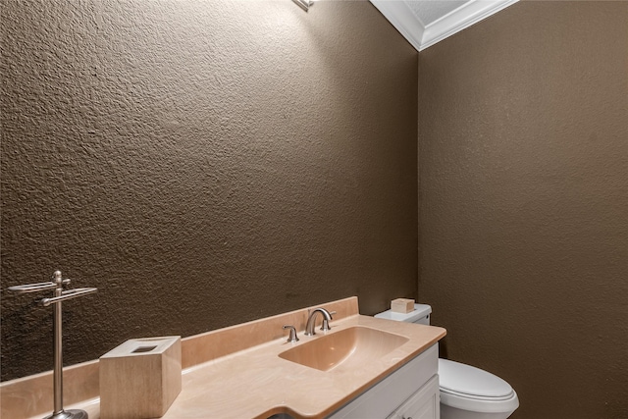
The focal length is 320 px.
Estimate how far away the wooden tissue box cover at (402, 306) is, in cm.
182.5
